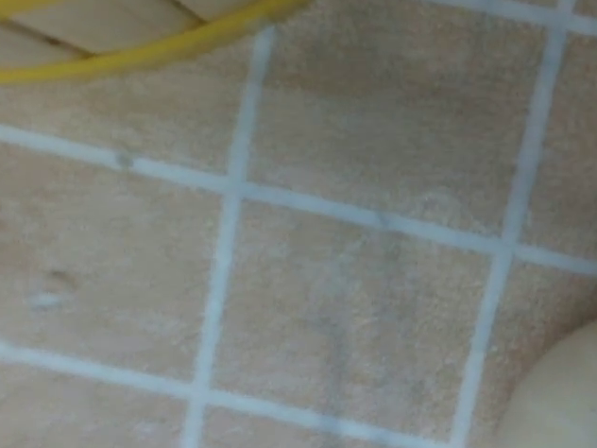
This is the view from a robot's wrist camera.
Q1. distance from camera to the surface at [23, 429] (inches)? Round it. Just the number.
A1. 6

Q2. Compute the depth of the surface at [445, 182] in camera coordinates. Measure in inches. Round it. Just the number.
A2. 6

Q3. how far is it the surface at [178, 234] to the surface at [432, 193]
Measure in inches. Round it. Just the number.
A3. 2

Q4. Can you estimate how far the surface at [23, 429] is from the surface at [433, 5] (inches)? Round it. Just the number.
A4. 4

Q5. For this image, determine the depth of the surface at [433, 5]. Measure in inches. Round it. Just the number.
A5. 6

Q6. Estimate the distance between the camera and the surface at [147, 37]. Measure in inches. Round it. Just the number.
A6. 5

